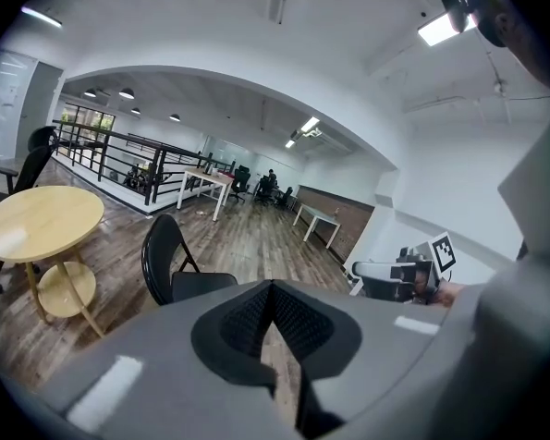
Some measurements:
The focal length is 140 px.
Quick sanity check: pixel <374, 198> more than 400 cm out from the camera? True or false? false
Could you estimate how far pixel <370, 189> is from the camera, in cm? The depth of pixel <370, 189> is 270.4 cm.
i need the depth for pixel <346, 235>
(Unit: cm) Pixel <346, 235> sits 308.2 cm from the camera.
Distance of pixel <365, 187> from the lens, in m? From the viewpoint of this photo, pixel <365, 187> is 2.855 m away.
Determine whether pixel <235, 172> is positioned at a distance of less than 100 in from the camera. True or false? false
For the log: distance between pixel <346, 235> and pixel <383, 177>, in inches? Pixel <346, 235> and pixel <383, 177> sit about 59.7 in from each other.
